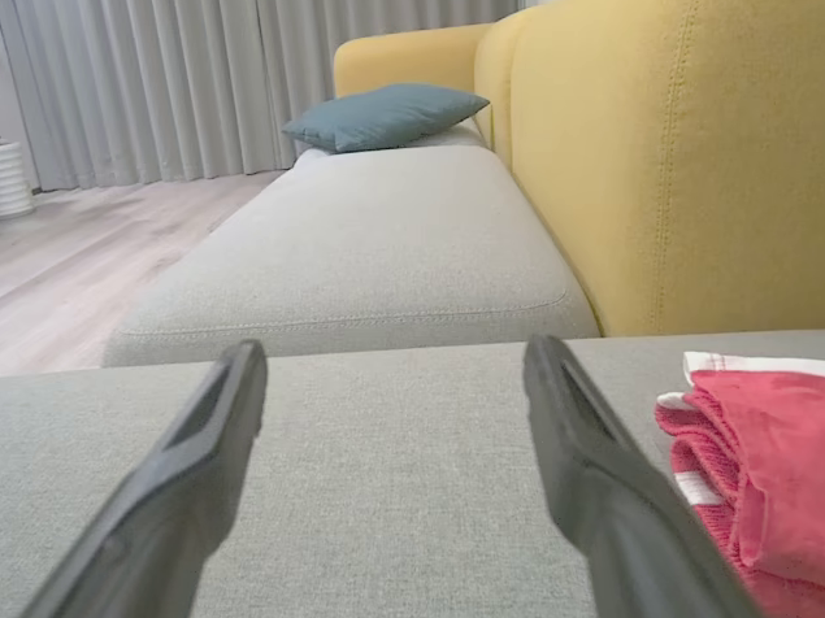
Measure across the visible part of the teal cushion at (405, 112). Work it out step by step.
Physical span: about 52.2 cm
Endpoints: (296, 139), (476, 96)
Span in pixels = sqrt((476 - 296)^2 + (139 - 96)^2) = 185 px
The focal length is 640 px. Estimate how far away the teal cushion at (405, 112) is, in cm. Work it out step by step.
Depth = focal length * physical span / span in pixels = 640 * 52.2 / 185 = 180.6 cm
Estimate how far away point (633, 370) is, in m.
0.42
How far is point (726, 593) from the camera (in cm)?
6.3
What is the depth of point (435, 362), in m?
0.47
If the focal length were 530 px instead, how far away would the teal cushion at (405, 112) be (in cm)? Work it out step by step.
Depth = focal length * physical span / span in pixels = 530 * 52.2 / 185 = 149.5 cm
